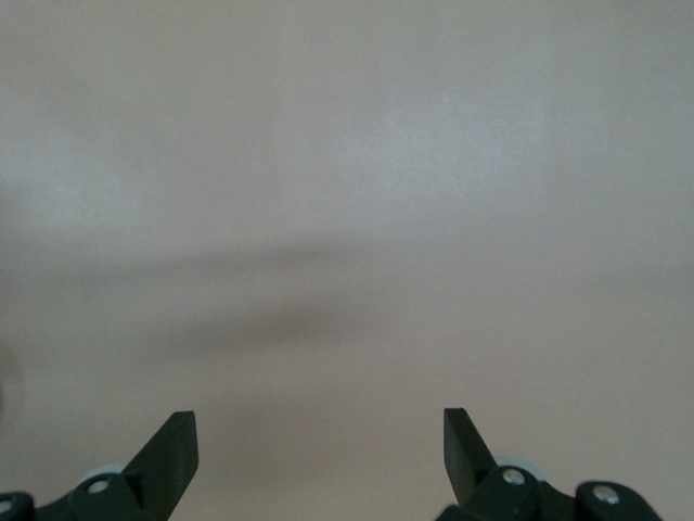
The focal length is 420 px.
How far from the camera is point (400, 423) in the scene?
1.922 feet

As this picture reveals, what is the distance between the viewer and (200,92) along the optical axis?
20.71 inches

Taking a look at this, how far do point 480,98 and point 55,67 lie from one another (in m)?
0.537

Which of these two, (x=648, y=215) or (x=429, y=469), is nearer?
(x=648, y=215)

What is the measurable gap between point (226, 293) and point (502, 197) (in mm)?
384

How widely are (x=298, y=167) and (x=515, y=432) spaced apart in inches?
18.38

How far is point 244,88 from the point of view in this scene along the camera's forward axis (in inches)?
20.60

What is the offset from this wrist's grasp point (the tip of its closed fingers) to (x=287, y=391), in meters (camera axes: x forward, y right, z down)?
(0.421, -0.075, 0.120)

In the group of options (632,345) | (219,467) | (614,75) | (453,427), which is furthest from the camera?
(219,467)

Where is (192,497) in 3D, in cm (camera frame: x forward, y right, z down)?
(61.4, -23.2, 34.8)

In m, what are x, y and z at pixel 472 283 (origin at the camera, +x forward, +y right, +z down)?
(0.551, 0.161, 0.028)

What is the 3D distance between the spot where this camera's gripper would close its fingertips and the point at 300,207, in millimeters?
405

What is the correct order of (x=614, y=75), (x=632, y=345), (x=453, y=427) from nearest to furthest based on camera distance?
1. (x=453, y=427)
2. (x=614, y=75)
3. (x=632, y=345)

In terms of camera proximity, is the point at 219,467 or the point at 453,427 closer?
the point at 453,427

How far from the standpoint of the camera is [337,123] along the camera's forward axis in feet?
1.724

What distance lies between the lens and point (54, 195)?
1.817 feet

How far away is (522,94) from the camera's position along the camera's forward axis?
512 millimetres

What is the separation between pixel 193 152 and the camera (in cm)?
53.8

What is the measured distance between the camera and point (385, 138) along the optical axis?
52.6cm

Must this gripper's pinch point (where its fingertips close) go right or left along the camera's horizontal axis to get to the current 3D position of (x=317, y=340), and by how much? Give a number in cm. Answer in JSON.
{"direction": "left", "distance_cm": 3.3}

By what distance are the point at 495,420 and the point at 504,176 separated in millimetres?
332

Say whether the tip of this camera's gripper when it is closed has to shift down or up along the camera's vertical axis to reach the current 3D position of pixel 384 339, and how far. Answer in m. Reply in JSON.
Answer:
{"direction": "down", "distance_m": 0.044}

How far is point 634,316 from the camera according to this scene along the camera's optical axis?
1.802 ft

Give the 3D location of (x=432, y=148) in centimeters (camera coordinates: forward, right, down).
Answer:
(52.6, 10.3, -14.3)

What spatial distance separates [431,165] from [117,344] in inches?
19.34

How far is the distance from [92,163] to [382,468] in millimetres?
574

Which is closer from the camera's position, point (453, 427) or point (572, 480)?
point (453, 427)
